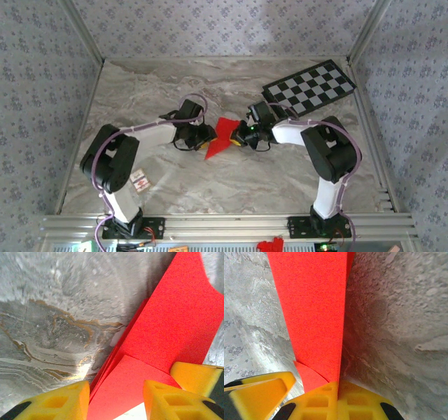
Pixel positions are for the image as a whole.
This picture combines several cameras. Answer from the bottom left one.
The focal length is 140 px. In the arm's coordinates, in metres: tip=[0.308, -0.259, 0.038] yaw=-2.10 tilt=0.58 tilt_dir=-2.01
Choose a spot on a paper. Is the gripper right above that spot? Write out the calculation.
Paper: at (164, 332)
Going straight down, the gripper lands at: (102, 372)
Gap right in the picture ≈ 0.062 m
Gap up in the picture ≈ 0.023 m
Picture right, in the arm's axes = (cos(yaw), sin(yaw)) = (cos(-2.10), sin(-2.10)) = (-0.505, -0.863)
Picture up, in the arm's axes = (-sin(yaw), cos(yaw)) = (0.863, -0.505)
Move = gap right × picture right + gap up × picture up = 0.062 × (-0.505, -0.863) + 0.023 × (0.863, -0.505) = (-0.011, -0.065) m
Goal = tip + move = (0.308, -0.259) + (-0.011, -0.065) = (0.297, -0.324) m
Distance to move = √((-0.011)² + (-0.065)²) = 0.066 m
Lined up (within 0.02 m)? 0.066 ≥ 0.02, so no
